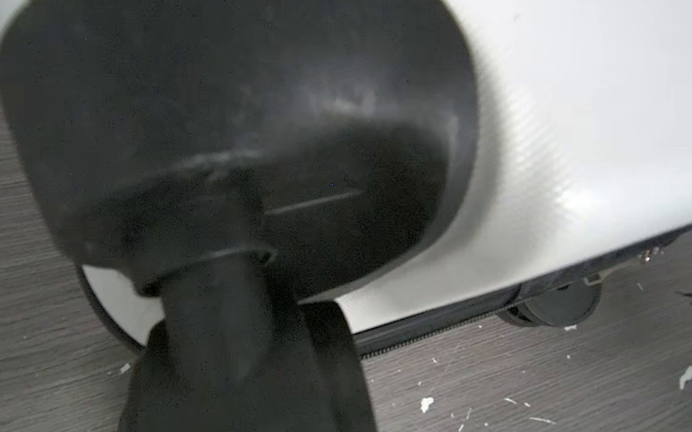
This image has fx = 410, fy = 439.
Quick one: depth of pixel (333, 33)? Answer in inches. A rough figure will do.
around 2 in
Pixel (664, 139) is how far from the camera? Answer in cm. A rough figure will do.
around 9 cm
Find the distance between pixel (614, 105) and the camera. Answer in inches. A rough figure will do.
around 3 in
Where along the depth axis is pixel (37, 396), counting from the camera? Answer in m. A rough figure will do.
around 0.19 m
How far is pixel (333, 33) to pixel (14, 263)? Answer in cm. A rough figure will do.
around 24 cm
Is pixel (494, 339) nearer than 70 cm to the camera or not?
yes
